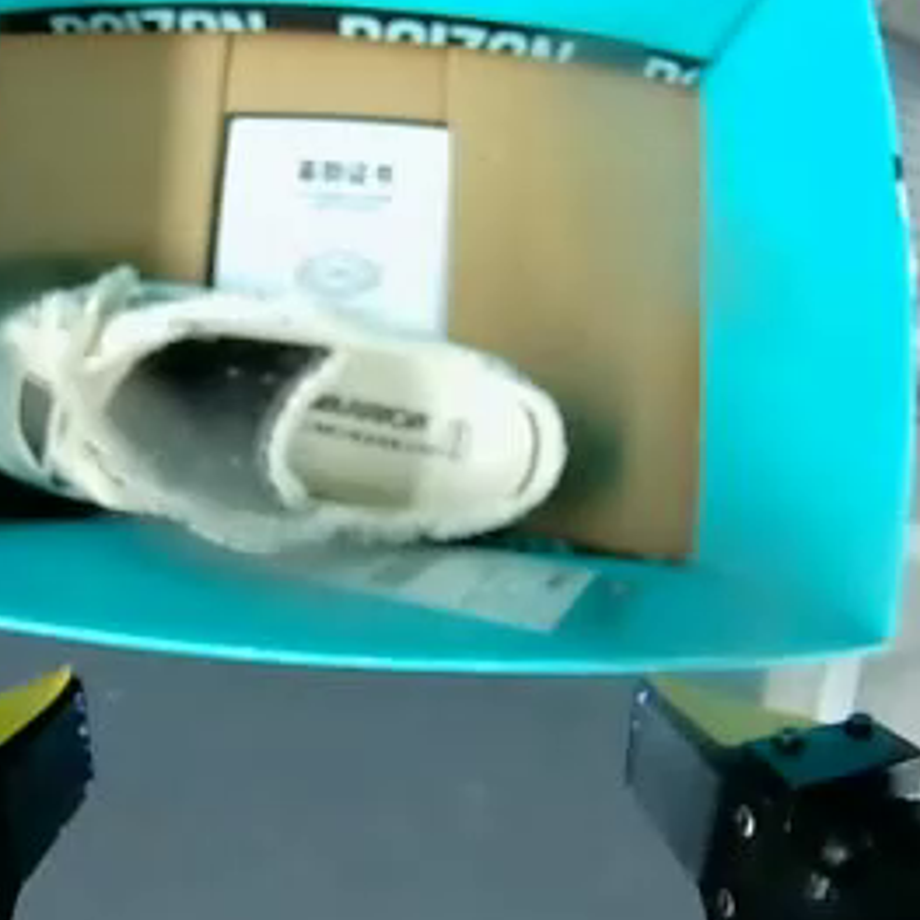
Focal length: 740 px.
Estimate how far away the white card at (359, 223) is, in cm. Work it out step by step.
Physical span ≈ 11.1 cm
Edge pixels: (219, 212), (449, 231)
Span in pixels = sqrt((449 - 219)^2 + (231 - 212)^2) = 231 px
Depth = focal length * physical span / span in pixels = 740 * 11.1 / 231 = 35.6 cm
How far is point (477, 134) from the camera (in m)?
0.342
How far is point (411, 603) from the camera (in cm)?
23.5
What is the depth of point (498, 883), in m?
0.352
